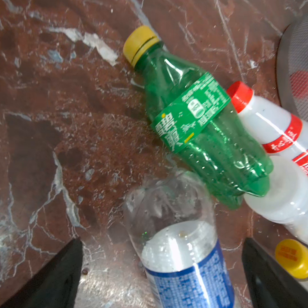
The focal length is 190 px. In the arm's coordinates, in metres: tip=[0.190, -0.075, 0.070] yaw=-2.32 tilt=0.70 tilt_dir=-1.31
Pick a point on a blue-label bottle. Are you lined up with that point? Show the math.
Blue-label bottle: at (187, 266)
Going straight down, the gripper lands at: (125, 217)
Offset right in the picture ≈ 0.019 m
Offset up in the picture ≈ -0.011 m
Picture right, in the arm's axes = (cos(yaw), sin(yaw)) = (cos(-2.32), sin(-2.32)) = (-0.681, -0.732)
Picture up, in the arm's axes = (-sin(yaw), cos(yaw)) = (0.732, -0.681)
Move = offset right · picture right + offset up · picture up = 0.019 · (-0.681, -0.732) + (-0.011) · (0.732, -0.681) = (-0.021, -0.006) m
New position = tip + move = (0.190, -0.075) + (-0.021, -0.006) = (0.169, -0.081) m
Distance to move = √((-0.021)² + (-0.006)²) = 0.022 m
Lined up (within 0.02 m)? 0.022 ≥ 0.02, so no
